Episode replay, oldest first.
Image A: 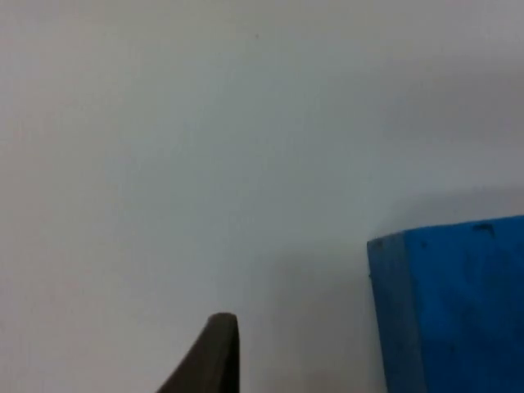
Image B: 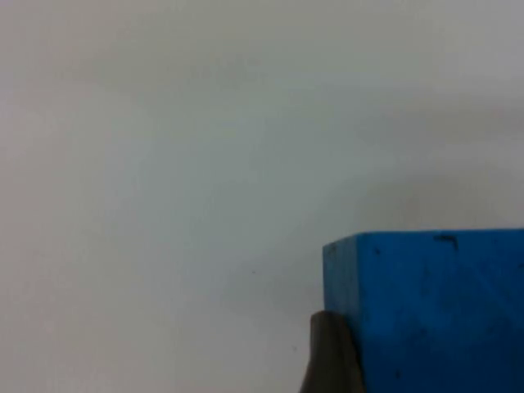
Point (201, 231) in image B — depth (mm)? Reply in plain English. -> Seen from the camera, point (201, 231) in image B lies at a depth of 242 millimeters.
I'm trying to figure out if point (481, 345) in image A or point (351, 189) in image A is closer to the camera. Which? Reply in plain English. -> Looking at point (481, 345) in image A and point (351, 189) in image A, the camera sits closer to point (481, 345) in image A.
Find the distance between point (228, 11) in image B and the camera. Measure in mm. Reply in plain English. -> The z-distance from the camera to point (228, 11) in image B is 255 millimeters.
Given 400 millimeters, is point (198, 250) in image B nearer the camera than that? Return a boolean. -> true
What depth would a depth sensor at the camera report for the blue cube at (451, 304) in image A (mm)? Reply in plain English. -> The estimated depth of the blue cube at (451, 304) in image A from the camera is 111 millimeters.
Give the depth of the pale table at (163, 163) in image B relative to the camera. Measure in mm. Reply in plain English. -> The pale table at (163, 163) in image B lies at roughly 244 millimeters from the camera.
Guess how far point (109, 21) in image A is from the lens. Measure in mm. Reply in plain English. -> Point (109, 21) in image A sits 174 millimeters from the camera.
